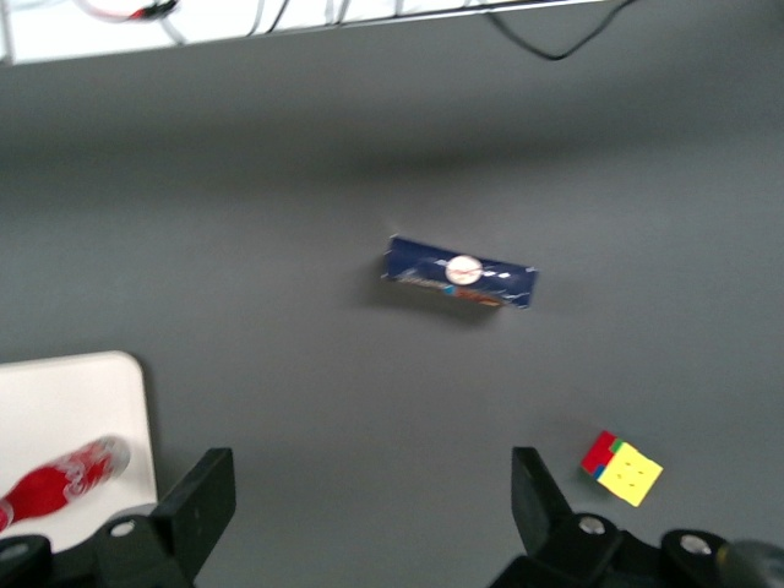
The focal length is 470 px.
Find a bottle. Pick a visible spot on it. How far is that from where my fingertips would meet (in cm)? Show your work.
Where the fingertips would meet: at (368, 456), depth ≈ 15.5 cm
Bottle: at (66, 478), depth ≈ 48.6 cm
Forward = object depth - fingertip depth = 48.6 - 15.5 = 33.1 cm
Right of the fingertips ≈ -33.5 cm
Down from the fingertips ≈ 13.8 cm
Straight-line distance = √(forward² + right² + down²) = √(33.1² + (-33.5)² + 13.8²) = 49.1 cm
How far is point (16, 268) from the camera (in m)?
0.591
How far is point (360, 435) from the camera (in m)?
0.599
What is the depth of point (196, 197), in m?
0.597
